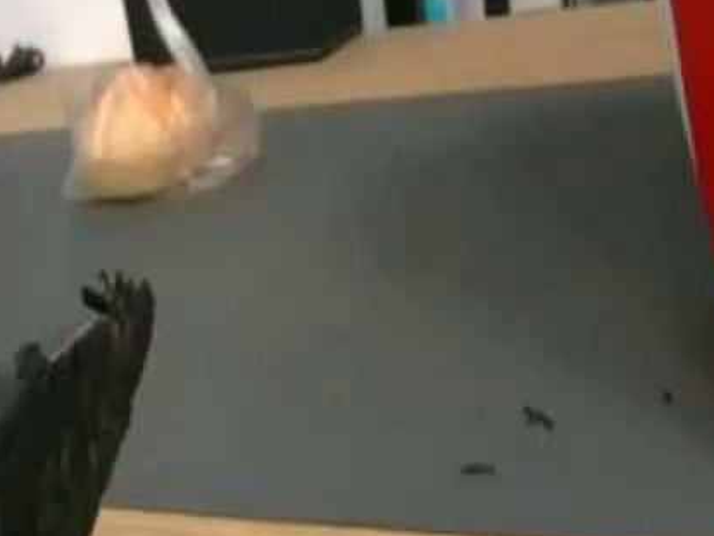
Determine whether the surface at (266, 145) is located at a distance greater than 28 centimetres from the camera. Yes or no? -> yes
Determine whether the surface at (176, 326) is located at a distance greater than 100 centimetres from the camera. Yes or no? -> no
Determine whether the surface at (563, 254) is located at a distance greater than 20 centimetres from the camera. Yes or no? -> yes
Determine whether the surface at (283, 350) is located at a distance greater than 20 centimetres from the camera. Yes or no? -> yes
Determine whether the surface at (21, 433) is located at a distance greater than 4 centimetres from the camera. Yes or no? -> yes
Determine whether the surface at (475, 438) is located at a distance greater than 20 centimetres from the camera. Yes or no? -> yes
